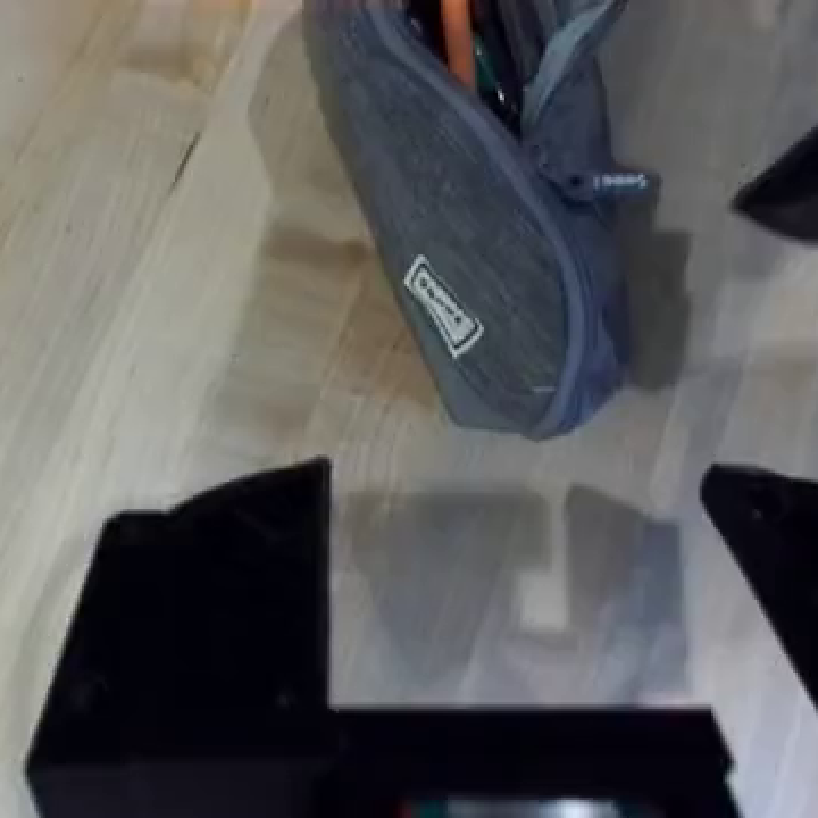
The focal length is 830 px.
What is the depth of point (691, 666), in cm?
31.6
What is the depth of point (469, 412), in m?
0.32
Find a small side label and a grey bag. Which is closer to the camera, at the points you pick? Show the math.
Small side label: pixel (457, 326), depth ≈ 30.3 cm
Grey bag: pixel (487, 203), depth ≈ 27.1 cm
Depths: 27.1 < 30.3
Answer: grey bag
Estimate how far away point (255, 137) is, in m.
0.36
